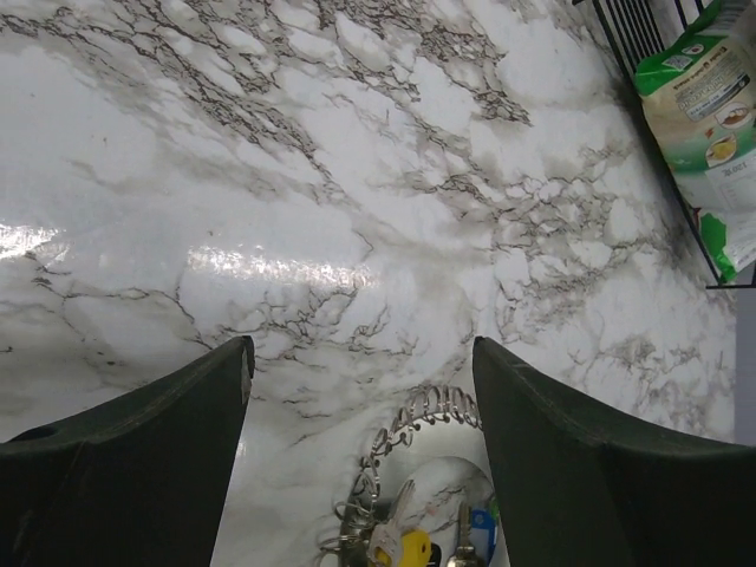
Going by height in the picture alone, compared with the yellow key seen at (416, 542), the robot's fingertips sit higher.
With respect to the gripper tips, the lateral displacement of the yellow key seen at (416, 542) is 2.7 centimetres to the right.
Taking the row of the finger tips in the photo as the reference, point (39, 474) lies below it.
